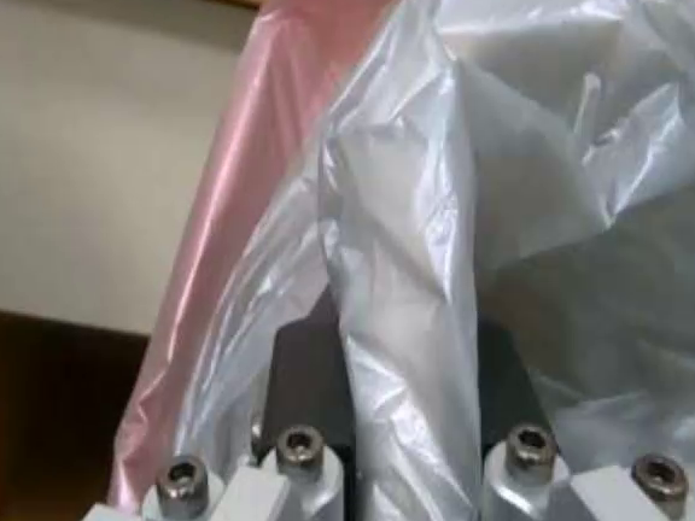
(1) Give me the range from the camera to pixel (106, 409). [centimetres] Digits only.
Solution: 60.3
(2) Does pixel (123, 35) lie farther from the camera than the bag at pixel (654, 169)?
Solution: yes
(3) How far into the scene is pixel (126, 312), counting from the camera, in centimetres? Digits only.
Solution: 33.1
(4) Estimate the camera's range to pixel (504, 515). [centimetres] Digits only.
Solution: 9.3
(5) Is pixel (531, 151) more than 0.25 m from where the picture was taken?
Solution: no
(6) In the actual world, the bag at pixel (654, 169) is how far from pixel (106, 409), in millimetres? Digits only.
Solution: 589
